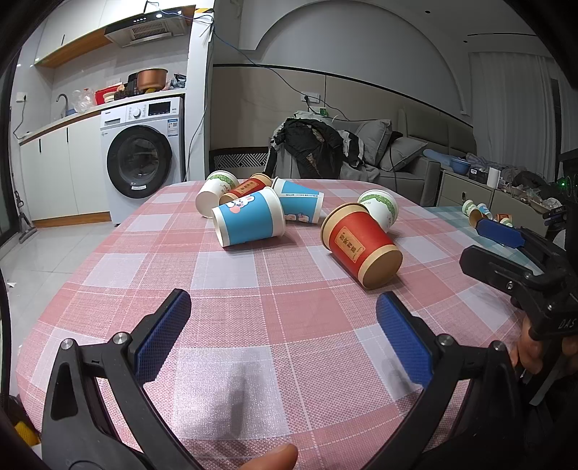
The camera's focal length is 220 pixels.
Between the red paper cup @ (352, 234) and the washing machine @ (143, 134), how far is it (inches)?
It comes to 56.0 inches.
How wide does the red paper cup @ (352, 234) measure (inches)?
About 2.3 inches across.
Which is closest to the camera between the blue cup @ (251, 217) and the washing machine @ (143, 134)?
It looks like the blue cup is nearer.
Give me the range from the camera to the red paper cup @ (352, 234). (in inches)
That's 9.0 inches.
